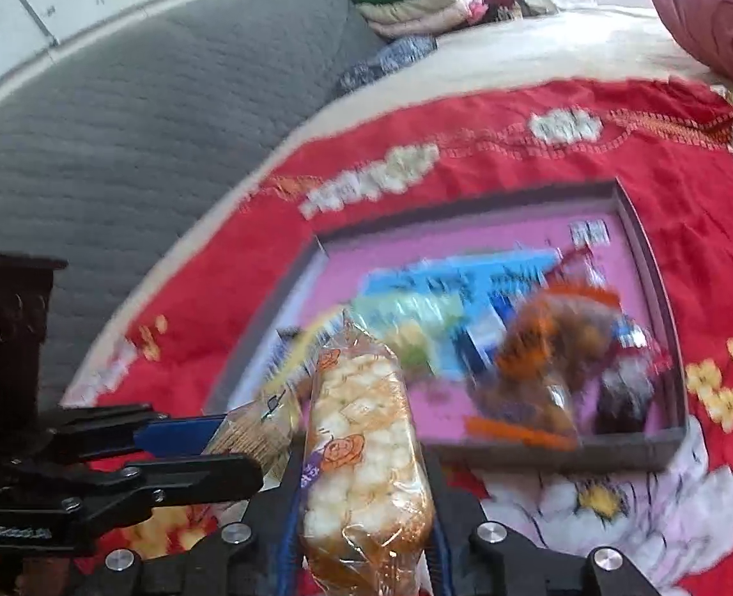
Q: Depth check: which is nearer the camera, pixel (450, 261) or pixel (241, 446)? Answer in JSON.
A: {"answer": "pixel (241, 446)"}
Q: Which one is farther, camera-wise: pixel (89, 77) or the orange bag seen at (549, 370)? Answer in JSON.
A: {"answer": "pixel (89, 77)"}
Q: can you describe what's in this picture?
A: a gripper is holding a wrapped snack in front of a shallow box of assorted packets, set on a red floral cloth.
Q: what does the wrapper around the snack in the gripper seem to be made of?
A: clear plastic
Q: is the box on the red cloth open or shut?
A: it's open, with the things inside showing.
